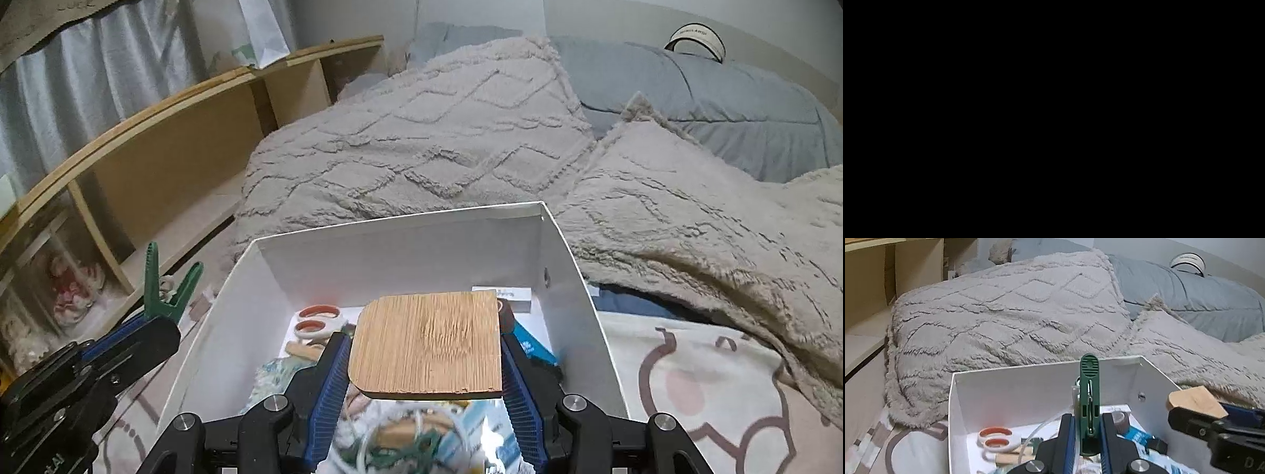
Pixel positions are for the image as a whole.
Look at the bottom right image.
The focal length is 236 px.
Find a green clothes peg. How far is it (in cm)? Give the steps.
Position in the image: (1089, 401)
Edge pixels: (1088, 354), (1088, 456)
Size in the image = 456 - 354 = 102 px
Real size: about 5.4 cm
Depth = focal length * real size / size in the image = 236 * 5.4 / 102 = 12.5 cm
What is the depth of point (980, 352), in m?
0.393
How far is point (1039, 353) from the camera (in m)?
0.489
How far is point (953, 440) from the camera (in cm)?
20.6
